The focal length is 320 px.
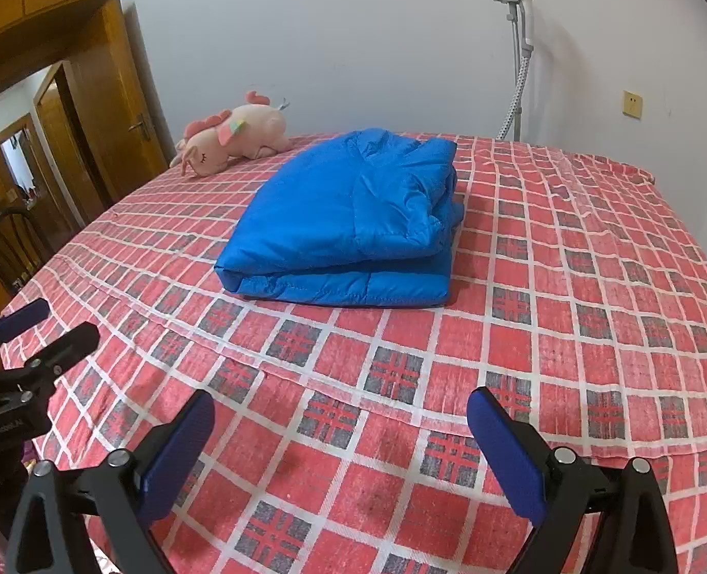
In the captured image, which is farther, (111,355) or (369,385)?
(111,355)

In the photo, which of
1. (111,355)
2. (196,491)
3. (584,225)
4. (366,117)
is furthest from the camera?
(366,117)

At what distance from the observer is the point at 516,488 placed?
0.070 m

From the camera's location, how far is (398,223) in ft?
0.804

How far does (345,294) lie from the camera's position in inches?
11.08

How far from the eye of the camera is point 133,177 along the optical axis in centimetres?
169.6

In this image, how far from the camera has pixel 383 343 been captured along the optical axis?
0.860ft

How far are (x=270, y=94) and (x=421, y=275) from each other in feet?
4.417

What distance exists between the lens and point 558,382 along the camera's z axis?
8.26 inches

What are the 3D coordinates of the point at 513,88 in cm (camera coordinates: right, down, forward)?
(56.6, -70.2, 83.4)

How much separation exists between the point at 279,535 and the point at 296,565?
24 mm

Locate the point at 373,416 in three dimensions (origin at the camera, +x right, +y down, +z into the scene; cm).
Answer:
(1.5, 9.3, 21.3)

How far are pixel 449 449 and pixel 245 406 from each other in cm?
15.8

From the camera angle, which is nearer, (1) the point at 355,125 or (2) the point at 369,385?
(2) the point at 369,385

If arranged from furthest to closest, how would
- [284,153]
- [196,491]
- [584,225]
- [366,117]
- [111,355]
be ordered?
[366,117] > [284,153] > [584,225] > [111,355] > [196,491]

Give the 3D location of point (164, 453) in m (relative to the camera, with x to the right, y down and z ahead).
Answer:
(-0.054, 0.048, 0.069)

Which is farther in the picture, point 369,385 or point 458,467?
point 369,385

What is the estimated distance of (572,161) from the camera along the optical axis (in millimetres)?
565

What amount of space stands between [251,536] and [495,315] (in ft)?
0.885

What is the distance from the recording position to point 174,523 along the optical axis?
15.1 centimetres

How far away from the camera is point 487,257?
1.096 ft

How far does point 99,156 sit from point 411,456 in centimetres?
266.7

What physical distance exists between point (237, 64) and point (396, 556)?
1668 millimetres
